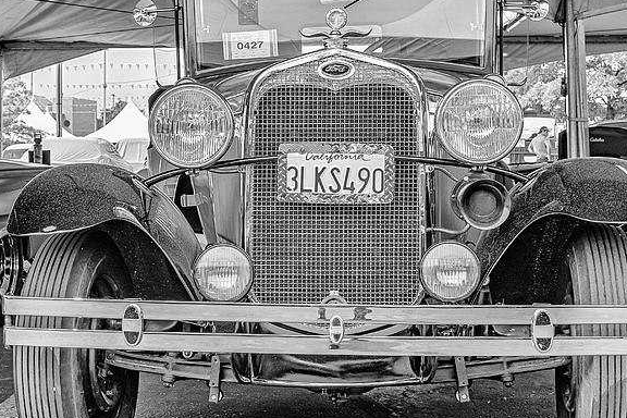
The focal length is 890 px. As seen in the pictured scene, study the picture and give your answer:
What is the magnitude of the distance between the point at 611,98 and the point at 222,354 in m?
27.1

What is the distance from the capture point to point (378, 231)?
3.00m

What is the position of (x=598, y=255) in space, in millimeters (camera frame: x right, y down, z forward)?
(910, 148, 2831)

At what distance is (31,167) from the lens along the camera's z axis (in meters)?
6.26

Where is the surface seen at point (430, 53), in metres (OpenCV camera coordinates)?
(0.51, -0.68, 3.91)

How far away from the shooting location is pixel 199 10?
4089 mm

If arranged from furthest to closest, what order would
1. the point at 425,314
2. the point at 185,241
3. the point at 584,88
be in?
the point at 584,88 > the point at 185,241 > the point at 425,314

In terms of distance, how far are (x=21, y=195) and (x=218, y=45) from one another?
142 centimetres

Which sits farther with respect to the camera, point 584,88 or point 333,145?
point 584,88

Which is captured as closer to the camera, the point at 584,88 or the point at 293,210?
the point at 293,210

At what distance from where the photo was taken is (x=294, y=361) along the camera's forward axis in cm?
299

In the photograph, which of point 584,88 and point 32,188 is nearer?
point 32,188

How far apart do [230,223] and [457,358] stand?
939mm

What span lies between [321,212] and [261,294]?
343mm

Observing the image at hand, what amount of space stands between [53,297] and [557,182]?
1649 millimetres

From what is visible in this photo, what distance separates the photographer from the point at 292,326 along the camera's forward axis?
302 cm

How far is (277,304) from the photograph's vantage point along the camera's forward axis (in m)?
2.67

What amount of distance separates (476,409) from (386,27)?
5.63 feet

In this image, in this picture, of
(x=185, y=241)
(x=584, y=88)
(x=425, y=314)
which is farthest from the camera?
(x=584, y=88)

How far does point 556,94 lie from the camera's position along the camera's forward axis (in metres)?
28.1

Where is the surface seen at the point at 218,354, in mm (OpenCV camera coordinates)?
(-310, 473, 2910)

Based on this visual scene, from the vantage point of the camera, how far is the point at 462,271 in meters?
2.79

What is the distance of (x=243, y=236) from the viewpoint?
3.08 metres
